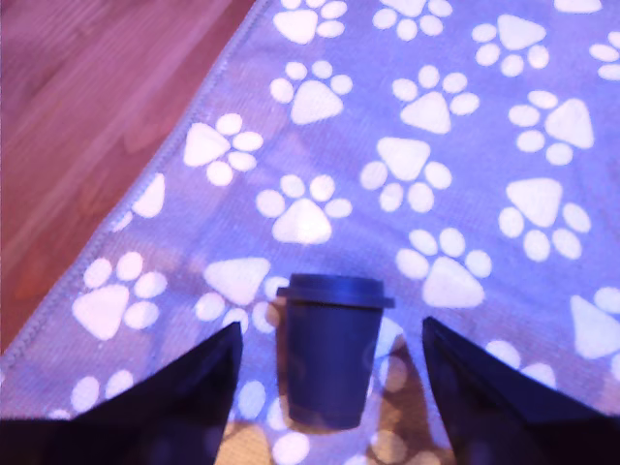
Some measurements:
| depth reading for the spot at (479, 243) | 6 inches |
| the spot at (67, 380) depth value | 6 inches |
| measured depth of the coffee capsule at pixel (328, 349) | 5 inches |
